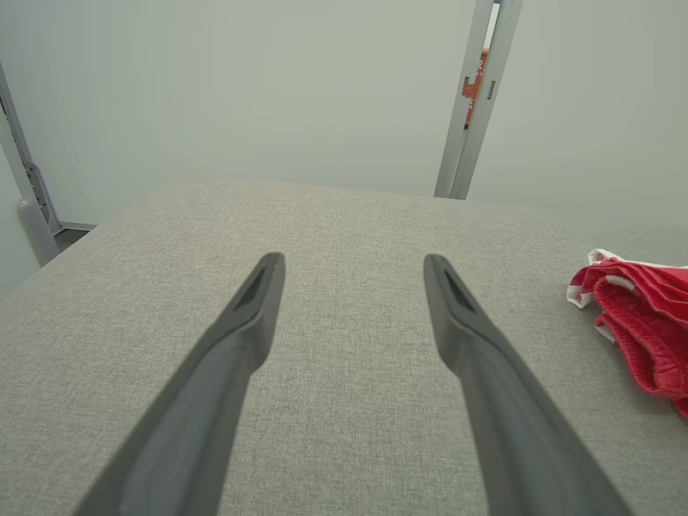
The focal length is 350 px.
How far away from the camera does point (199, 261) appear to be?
1.036ft

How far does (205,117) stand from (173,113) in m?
0.071

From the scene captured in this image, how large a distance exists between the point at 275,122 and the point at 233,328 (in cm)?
72.9

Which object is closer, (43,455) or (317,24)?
(43,455)

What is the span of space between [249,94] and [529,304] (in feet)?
2.156

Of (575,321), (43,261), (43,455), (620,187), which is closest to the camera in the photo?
(43,455)

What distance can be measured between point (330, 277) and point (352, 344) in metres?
0.075

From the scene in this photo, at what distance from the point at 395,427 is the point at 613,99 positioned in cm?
79.9

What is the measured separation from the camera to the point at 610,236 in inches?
16.49

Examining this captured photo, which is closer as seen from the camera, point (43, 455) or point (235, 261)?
point (43, 455)

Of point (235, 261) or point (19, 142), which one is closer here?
point (235, 261)

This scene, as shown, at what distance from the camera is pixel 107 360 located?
226 millimetres

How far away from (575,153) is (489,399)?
0.849 metres

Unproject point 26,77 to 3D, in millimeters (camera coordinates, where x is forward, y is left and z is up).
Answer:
(697, 681, 388)

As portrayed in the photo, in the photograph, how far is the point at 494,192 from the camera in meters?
0.789

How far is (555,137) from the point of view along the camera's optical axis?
0.711 m

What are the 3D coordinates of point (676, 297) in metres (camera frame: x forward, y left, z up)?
(0.222, -0.219, -0.026)

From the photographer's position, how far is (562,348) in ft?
0.843

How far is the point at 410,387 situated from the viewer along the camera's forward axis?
225 mm

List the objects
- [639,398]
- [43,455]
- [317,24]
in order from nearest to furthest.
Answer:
[43,455] → [639,398] → [317,24]

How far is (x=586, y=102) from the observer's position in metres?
0.670

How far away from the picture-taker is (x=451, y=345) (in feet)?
0.271

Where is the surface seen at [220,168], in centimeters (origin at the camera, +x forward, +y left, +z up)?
(79.2, 28.4, 20.8)
